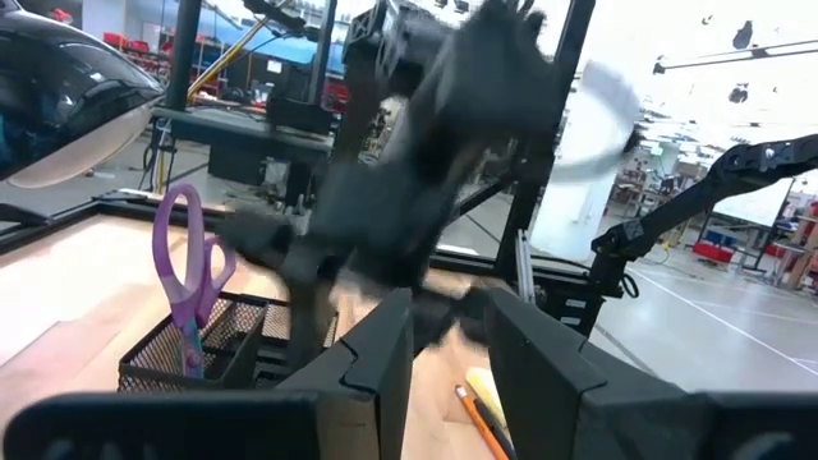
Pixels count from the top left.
Distance from the jaw tips to the black pen near (487, 415) along the approach axis?
(a) 18 cm
(b) 37 cm
(c) 8 cm
(d) 4 cm
(a)
fingertips to the orange pencil near (467, 400) under 45 cm?
(a) Yes
(b) No
(a)
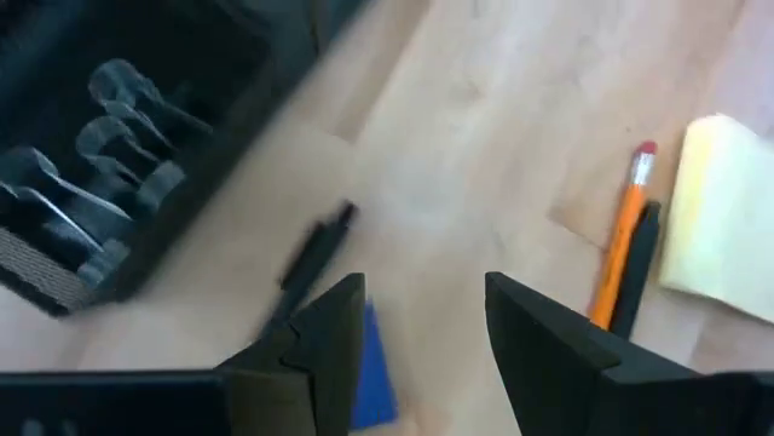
Distance from the jaw tips to the orange pencil near (633, 204) along the approach axis?
(a) 47 cm
(b) 13 cm
(c) 7 cm
(d) 25 cm
(c)
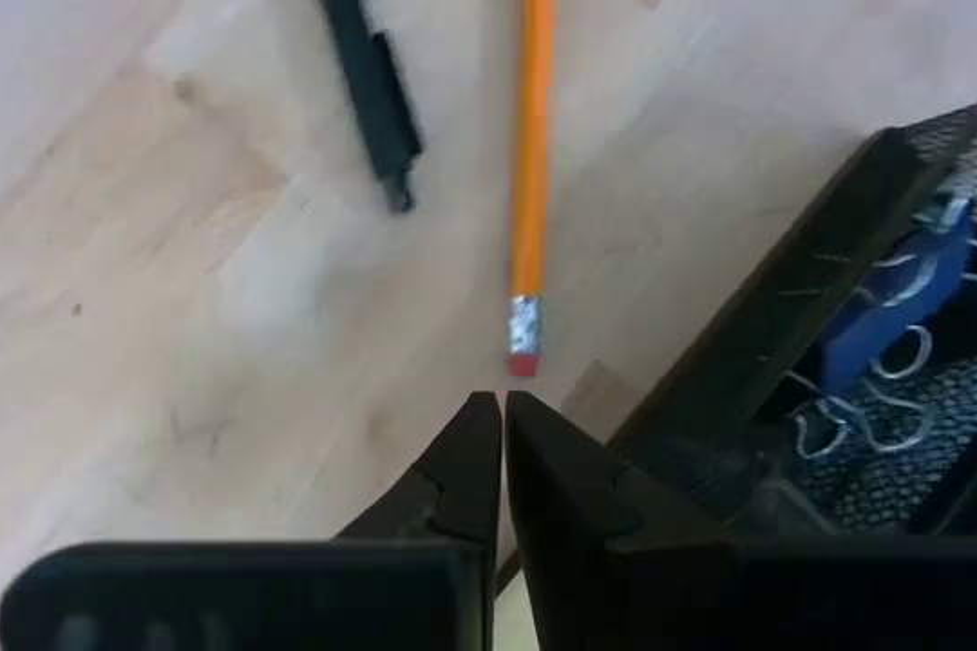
Distance from the jaw tips to the orange pencil near (538, 55) along the approach axis?
(a) 6 cm
(b) 4 cm
(a)
